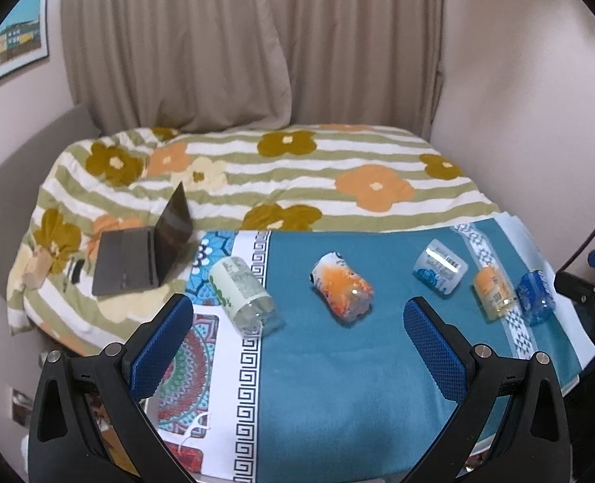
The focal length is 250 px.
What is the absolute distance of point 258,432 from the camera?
0.23 metres

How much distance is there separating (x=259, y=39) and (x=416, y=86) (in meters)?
0.97

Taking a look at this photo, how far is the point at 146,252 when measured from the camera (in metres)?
0.68

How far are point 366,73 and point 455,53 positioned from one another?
556 millimetres

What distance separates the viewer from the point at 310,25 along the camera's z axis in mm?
928

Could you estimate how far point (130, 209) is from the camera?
0.80 meters

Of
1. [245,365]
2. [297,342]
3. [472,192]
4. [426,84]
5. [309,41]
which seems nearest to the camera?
[245,365]

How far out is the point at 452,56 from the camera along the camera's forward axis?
0.89 m

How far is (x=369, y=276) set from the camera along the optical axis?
0.39m

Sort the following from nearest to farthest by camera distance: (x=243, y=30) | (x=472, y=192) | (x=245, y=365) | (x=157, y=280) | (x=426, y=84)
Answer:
1. (x=245, y=365)
2. (x=157, y=280)
3. (x=472, y=192)
4. (x=243, y=30)
5. (x=426, y=84)

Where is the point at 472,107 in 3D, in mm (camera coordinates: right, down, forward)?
(890, -663, 901)

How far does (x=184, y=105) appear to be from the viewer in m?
1.22

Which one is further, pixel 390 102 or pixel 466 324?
pixel 390 102

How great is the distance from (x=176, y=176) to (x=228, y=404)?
0.94 meters

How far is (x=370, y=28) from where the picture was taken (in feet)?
3.10

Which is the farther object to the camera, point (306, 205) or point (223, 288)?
point (306, 205)

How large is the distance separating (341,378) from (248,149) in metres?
0.99

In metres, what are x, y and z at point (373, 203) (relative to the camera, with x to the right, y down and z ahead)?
(0.254, -0.126, 0.809)

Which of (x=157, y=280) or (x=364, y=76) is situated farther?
(x=364, y=76)

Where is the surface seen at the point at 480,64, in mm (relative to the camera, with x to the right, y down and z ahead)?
(895, -840, 728)

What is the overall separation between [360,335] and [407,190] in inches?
27.36

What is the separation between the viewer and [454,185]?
0.85 metres

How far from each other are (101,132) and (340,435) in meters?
1.81
